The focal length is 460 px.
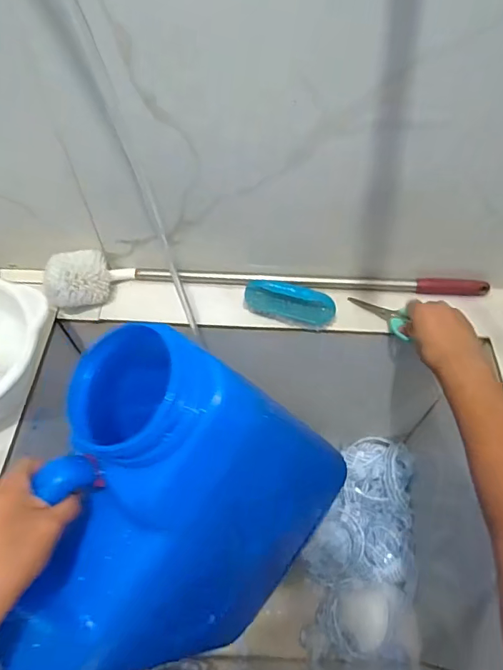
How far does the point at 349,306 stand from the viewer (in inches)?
25.82

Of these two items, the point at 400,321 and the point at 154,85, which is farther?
the point at 400,321

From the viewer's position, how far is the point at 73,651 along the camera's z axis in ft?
1.27

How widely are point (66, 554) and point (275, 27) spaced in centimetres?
49.8

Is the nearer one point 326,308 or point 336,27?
point 336,27

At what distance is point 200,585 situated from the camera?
1.533 ft

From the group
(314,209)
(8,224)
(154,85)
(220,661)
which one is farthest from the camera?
(220,661)

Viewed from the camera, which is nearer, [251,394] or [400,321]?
[251,394]

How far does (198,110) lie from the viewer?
1.561 feet

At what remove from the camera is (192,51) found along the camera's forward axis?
440 mm

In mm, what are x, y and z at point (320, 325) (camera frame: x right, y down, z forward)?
(93, -10, 615)

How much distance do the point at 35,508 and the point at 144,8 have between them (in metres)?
0.43

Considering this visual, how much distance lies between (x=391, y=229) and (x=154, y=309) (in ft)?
1.12

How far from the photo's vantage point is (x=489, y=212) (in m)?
0.54

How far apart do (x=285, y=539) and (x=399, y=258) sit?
0.40m

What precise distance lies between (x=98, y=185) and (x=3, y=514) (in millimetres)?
390

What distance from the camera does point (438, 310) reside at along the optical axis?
0.52m

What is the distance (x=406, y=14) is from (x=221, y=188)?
0.24 metres

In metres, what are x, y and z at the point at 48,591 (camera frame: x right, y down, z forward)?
(-0.172, 0.219, 0.384)

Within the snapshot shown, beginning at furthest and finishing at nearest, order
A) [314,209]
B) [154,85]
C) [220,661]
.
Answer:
1. [220,661]
2. [314,209]
3. [154,85]

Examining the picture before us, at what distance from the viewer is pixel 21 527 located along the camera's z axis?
34.1cm

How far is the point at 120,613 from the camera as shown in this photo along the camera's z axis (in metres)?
0.40

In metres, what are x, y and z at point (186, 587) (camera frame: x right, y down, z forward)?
(-0.065, 0.253, 0.448)
